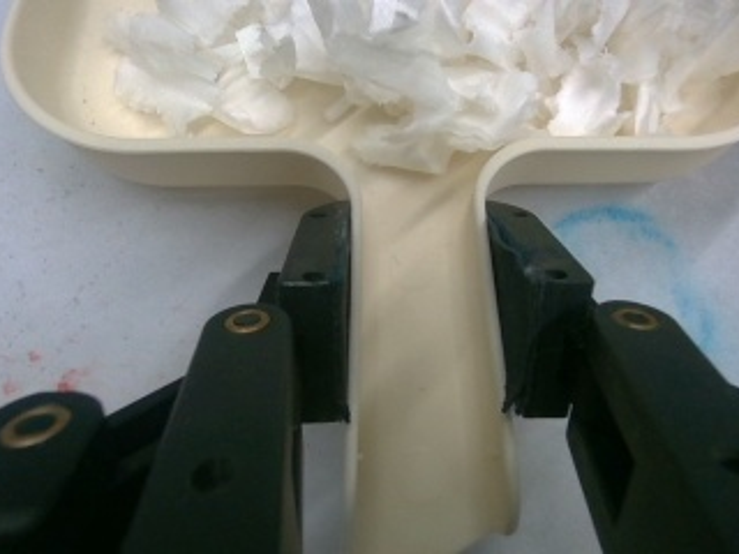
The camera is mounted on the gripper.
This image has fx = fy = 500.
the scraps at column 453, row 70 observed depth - 10.3 centimetres.
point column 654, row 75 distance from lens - 10.2 centimetres.
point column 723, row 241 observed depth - 12.3 centimetres.
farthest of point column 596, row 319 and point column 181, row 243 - Point column 181, row 243.
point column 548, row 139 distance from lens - 9.1 centimetres.
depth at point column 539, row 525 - 10.8 centimetres.
